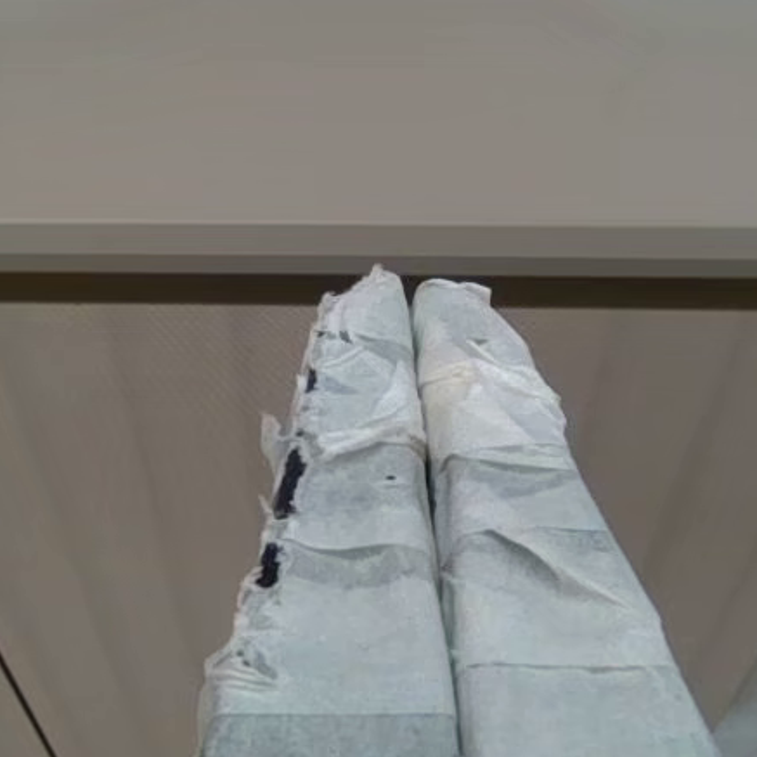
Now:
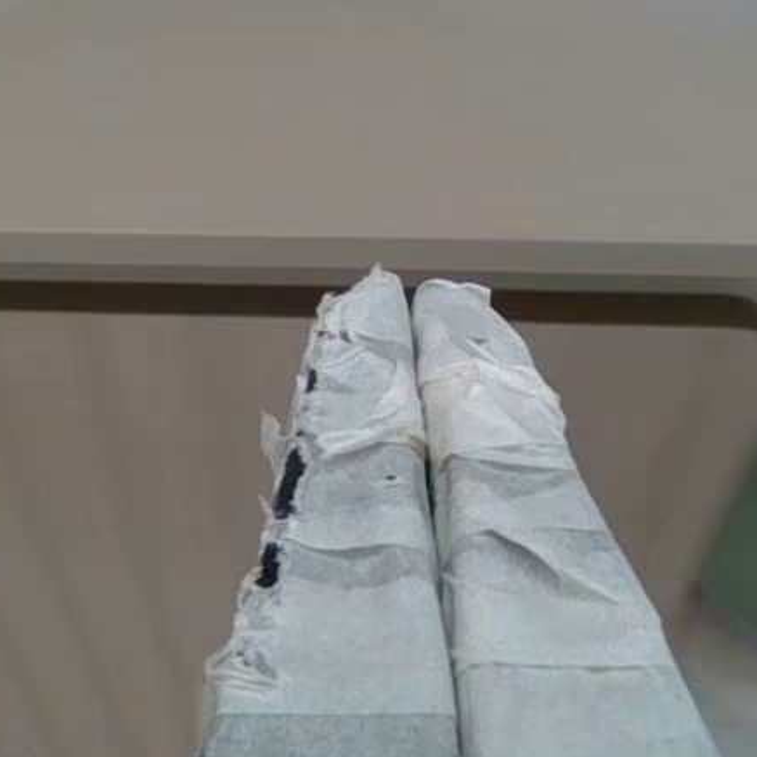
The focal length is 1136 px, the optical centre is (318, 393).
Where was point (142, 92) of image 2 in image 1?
[285, 82]
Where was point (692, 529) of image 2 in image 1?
out of view
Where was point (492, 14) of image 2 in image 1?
[625, 1]
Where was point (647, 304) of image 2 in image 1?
out of view
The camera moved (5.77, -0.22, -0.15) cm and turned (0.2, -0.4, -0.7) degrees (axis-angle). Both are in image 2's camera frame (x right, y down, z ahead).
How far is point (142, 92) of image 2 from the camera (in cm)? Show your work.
Same point in image 1: (285, 82)
Lens distortion: small
Without the rotation = (285, 82) rotated by (-0.2, 0.4, 0.7) degrees = (297, 86)
Disparity in x = 297 - 142 = 155 px
Pixels from centre = 297 - 318 = -21 px
Depth = (focal length · move right - pixels from centre · move ahead) / disparity = (1136 · 5.77 - (-21) · (-0.15)) / 155 = (6554.72 - 3.15) / 155 = 6551.57 / 155 = 42.3 cm
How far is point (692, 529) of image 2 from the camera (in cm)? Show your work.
Same point in image 1: out of view, so can't triangulate
Estimated depth ≈ 47.7 cm
